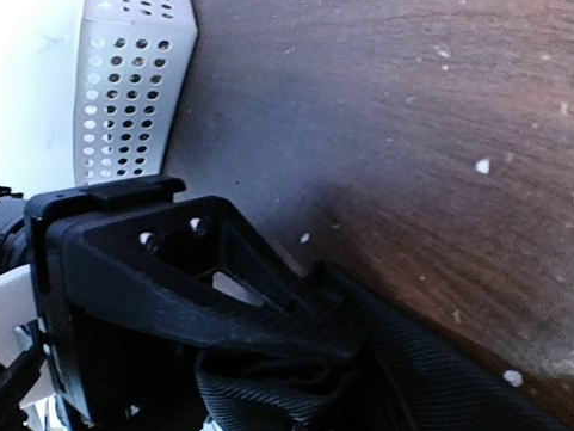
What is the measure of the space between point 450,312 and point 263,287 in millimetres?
59

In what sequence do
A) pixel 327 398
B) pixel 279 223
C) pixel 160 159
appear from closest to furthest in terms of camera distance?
pixel 327 398, pixel 279 223, pixel 160 159

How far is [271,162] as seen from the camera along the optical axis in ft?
0.52

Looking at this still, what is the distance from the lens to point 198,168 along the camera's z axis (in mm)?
250

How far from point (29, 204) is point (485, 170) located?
0.407 ft

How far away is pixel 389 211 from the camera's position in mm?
97

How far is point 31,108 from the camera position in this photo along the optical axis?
0.55 metres

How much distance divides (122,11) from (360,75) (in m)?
0.20

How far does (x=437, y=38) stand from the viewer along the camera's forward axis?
0.08 meters

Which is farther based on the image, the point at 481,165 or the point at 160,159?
the point at 160,159

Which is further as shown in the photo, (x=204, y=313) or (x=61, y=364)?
(x=61, y=364)

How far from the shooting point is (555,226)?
0.192ft

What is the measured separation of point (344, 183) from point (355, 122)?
18 mm

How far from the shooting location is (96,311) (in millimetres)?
99

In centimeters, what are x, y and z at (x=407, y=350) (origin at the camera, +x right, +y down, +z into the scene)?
(2.7, 3.0, 8.4)

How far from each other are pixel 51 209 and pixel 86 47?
17.4 centimetres

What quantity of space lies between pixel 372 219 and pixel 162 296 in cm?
5.6

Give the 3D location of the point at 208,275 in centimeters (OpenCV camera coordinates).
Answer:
(-2.6, 2.0, 13.1)

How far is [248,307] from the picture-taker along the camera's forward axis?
0.10 m

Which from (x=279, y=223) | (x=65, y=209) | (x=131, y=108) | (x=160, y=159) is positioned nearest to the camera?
(x=65, y=209)

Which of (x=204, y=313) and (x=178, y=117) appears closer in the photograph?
(x=204, y=313)

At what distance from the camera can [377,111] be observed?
0.10 metres

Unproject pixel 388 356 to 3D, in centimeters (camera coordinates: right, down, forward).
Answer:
(2.3, 3.3, 8.9)
